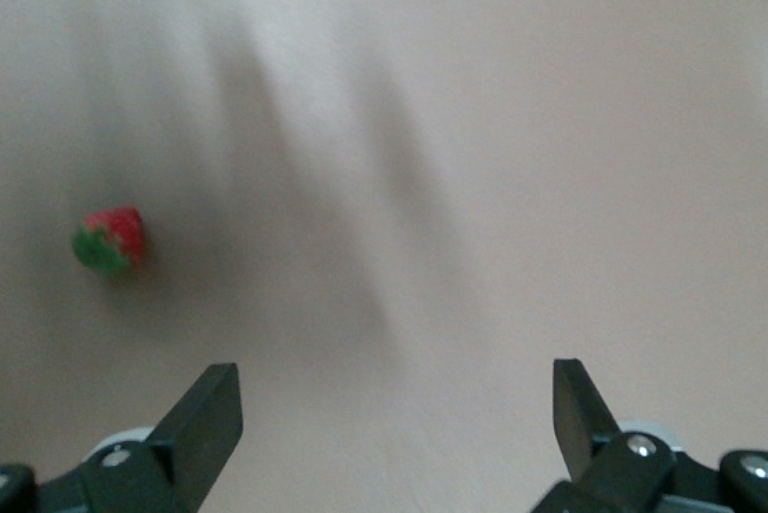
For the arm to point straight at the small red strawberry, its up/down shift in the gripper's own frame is 0.021 m up.
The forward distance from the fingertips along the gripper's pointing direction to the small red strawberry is 0.106 m.
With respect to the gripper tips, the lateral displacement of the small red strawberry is 0.152 m to the left.
